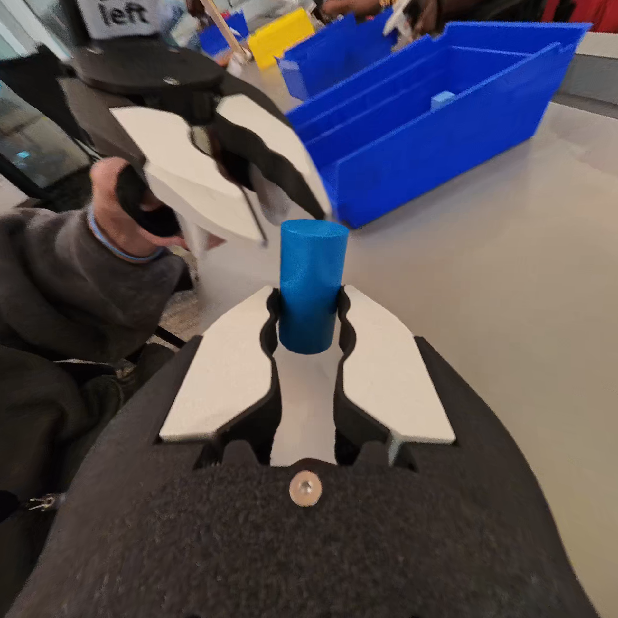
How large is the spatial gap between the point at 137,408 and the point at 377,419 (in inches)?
2.45

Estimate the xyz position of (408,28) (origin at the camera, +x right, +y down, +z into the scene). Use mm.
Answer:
(258, -725, 671)

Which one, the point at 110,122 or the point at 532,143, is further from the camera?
the point at 532,143

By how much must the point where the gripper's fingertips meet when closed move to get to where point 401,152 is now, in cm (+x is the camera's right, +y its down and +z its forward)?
(10.2, -16.3, 14.2)

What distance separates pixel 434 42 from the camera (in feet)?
1.292

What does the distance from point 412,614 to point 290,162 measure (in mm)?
148

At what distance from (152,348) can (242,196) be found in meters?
0.423

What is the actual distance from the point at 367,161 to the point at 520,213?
0.177 m

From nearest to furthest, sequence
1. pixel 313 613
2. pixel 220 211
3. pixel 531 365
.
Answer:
1. pixel 313 613
2. pixel 220 211
3. pixel 531 365

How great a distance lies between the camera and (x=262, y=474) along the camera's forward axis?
0.168 ft

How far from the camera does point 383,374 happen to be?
0.078 metres

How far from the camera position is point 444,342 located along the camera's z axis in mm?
234

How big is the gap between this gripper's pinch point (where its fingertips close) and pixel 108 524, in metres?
0.114

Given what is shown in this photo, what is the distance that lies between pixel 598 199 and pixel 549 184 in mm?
47

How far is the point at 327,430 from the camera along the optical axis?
224 mm

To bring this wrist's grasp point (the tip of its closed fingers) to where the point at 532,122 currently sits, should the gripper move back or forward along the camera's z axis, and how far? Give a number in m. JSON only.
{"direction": "forward", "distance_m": 0.178}

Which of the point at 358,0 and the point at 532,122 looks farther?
the point at 358,0

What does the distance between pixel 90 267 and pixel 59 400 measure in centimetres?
16.4

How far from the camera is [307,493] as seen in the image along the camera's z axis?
5.2 cm

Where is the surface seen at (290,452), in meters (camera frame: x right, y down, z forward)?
(-0.016, 0.124, 0.224)

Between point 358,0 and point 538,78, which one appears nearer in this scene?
point 538,78

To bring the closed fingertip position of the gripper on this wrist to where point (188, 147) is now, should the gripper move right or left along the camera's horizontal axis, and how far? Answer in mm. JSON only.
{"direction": "left", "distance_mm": 53}

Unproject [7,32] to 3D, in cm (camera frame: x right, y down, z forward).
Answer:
(-363.2, -332.9, 312.7)

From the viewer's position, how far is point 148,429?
0.063 m

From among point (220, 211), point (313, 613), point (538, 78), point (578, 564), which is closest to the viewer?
point (313, 613)

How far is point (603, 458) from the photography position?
0.163 m

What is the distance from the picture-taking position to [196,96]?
142mm
